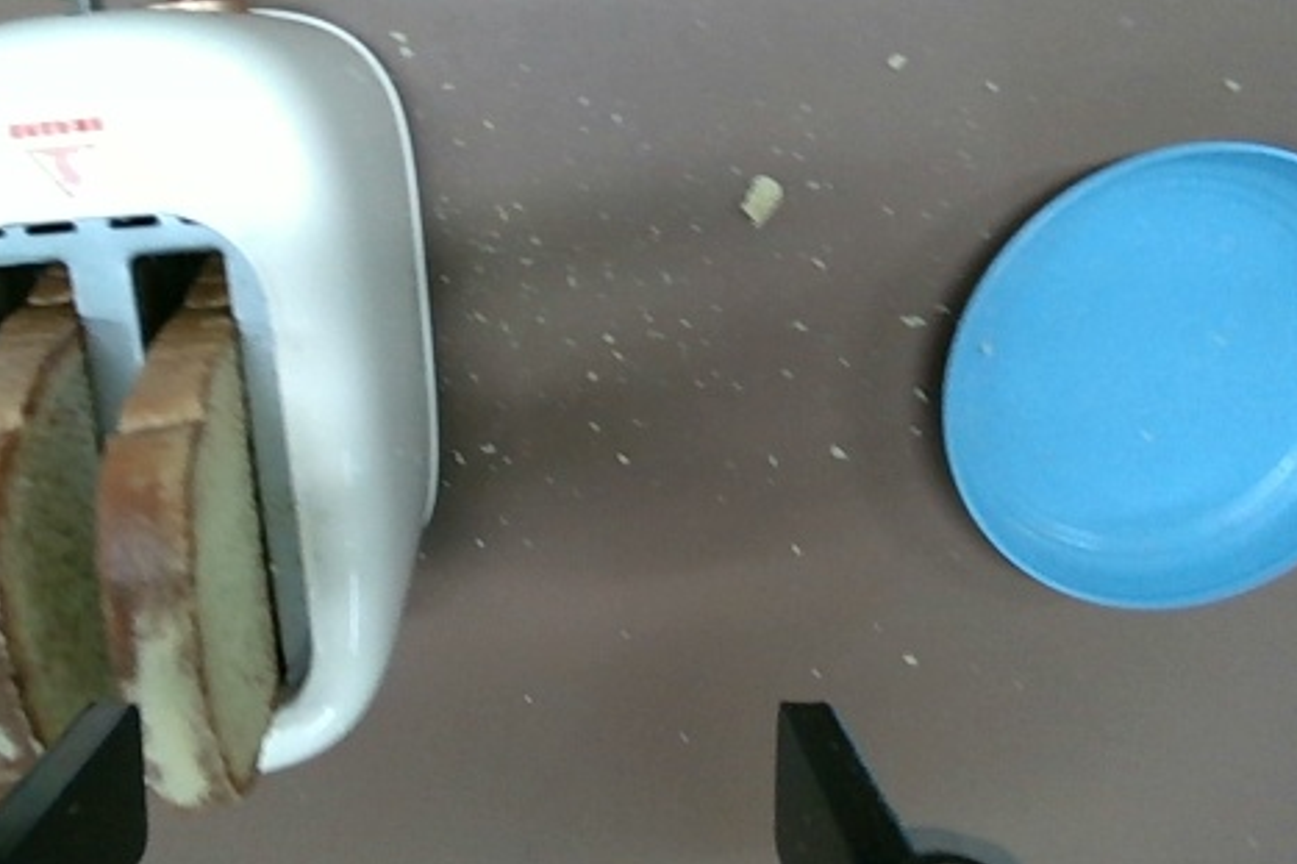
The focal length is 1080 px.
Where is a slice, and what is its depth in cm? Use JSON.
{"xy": [179, 523], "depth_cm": 22.1}
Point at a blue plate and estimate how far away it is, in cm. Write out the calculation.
Location: (1178, 384)
Edges: (1177, 148), (1177, 604)
Size in the image = 604 − 148 = 456 px
True size ≈ 19.6 cm
Depth = focal length × true size ÷ size in the image = 1080 × 19.6 ÷ 456 = 46.4 cm
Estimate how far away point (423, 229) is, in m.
0.44
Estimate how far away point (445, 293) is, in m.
0.45
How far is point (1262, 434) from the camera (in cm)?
45.8
